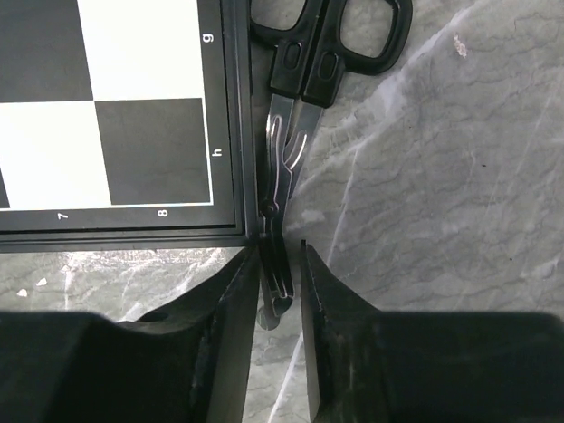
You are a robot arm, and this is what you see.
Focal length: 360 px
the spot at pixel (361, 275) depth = 155 mm
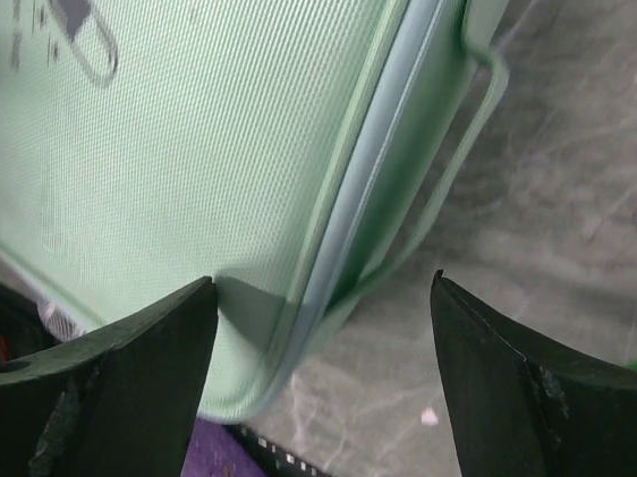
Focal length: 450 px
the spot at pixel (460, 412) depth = 112 mm
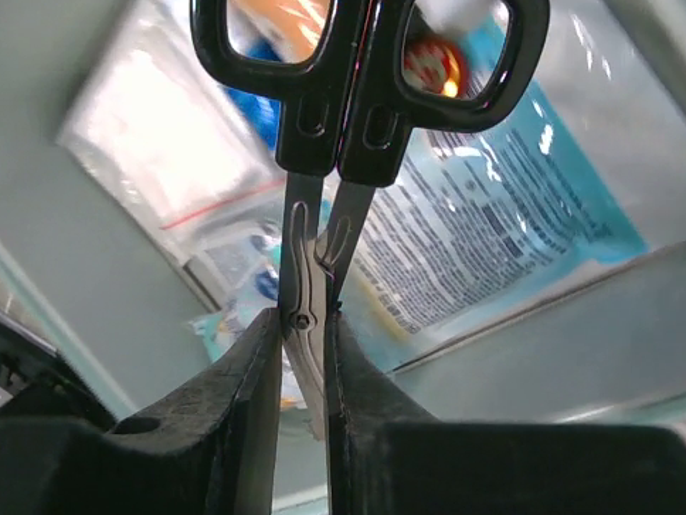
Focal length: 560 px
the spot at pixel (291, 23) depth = 170 mm
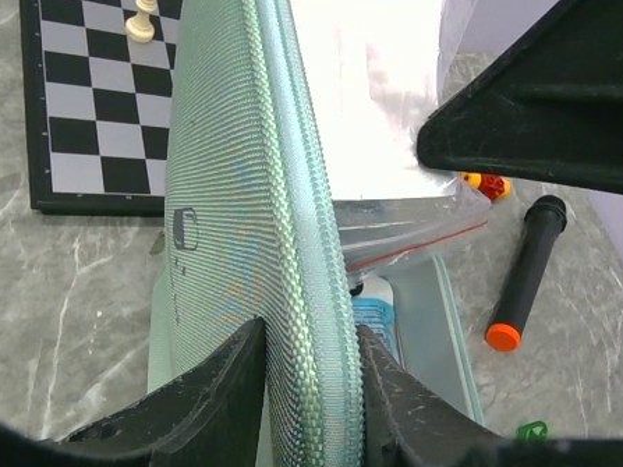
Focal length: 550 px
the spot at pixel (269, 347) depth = 133 mm
